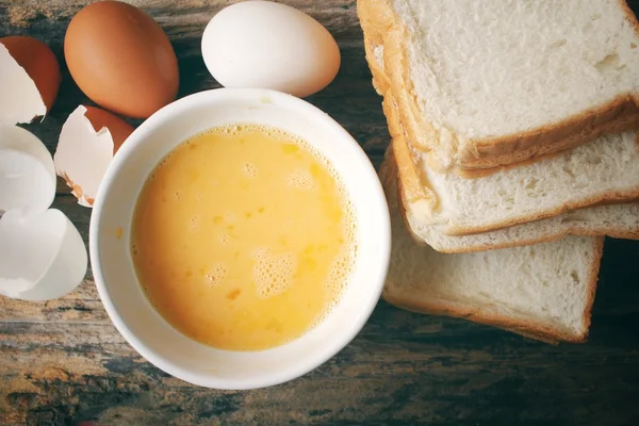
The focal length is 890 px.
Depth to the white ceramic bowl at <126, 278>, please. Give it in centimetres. 39.3 centimetres.
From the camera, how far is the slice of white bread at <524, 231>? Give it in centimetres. 40.1 centimetres.
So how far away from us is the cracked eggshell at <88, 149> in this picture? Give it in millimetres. 401 millimetres.
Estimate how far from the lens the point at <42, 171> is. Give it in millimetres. 411 millimetres.
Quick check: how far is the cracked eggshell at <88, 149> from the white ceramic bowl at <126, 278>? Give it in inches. 2.4 inches.
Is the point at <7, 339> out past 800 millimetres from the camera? No.
